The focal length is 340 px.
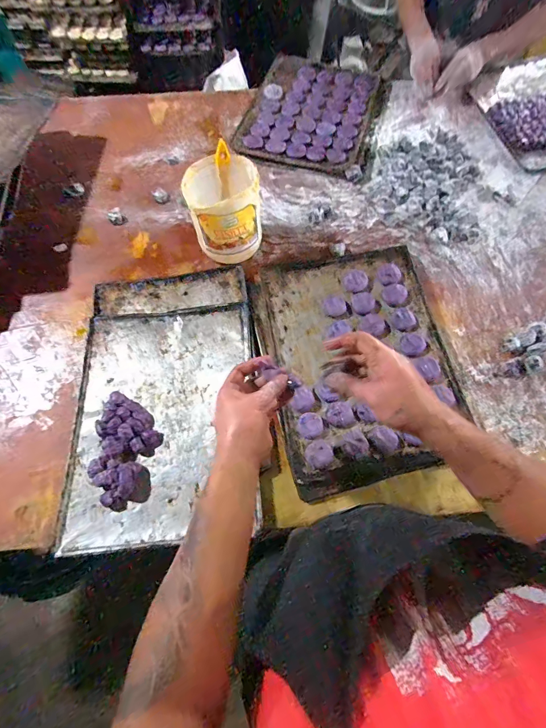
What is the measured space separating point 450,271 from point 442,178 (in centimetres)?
26.7

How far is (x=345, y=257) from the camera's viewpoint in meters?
0.75

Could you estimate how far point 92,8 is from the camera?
4.595 feet

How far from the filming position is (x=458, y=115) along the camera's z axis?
0.99m

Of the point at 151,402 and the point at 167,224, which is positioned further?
the point at 167,224

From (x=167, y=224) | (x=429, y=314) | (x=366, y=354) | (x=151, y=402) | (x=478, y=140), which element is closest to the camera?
(x=366, y=354)

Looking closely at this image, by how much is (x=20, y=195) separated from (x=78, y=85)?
125.3cm

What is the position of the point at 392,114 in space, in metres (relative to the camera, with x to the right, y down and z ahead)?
(0.349, -0.729, 0.996)

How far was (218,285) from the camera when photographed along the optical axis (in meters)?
0.74

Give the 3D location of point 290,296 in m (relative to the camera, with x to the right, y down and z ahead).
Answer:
(0.037, -0.143, 0.722)

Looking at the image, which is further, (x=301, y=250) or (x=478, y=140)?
(x=478, y=140)

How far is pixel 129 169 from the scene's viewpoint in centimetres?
91.5

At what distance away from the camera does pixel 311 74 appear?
102.4 cm

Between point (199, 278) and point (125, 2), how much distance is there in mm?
1510

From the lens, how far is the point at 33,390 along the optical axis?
66.1cm

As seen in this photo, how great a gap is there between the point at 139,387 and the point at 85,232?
43.0 cm

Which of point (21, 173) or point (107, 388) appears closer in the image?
point (107, 388)

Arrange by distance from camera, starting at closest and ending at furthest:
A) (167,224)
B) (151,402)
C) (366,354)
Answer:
(366,354) → (151,402) → (167,224)

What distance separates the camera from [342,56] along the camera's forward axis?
5.550 ft

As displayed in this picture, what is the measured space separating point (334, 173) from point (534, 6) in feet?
2.47

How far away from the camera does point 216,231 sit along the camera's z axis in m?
0.68

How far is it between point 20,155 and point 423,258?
3.172ft

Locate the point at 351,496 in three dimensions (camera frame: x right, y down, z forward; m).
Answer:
(0.131, 0.223, 0.574)
